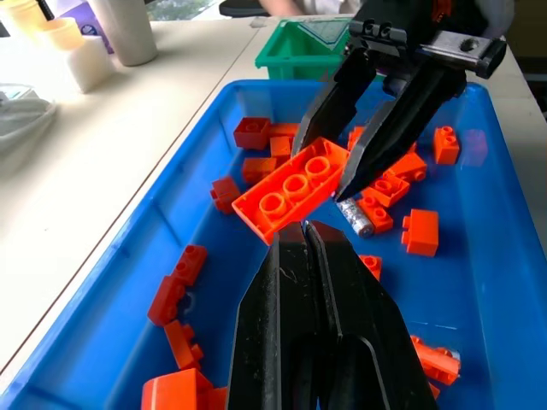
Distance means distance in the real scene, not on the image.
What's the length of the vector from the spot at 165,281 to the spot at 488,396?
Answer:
7.9 inches
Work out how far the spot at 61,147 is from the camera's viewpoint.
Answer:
16.1 inches
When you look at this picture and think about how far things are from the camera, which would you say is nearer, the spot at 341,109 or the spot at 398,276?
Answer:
the spot at 341,109
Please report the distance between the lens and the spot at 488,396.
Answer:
6.6 inches
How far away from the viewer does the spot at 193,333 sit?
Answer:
8.4 inches
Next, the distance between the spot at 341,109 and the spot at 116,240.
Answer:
6.1 inches
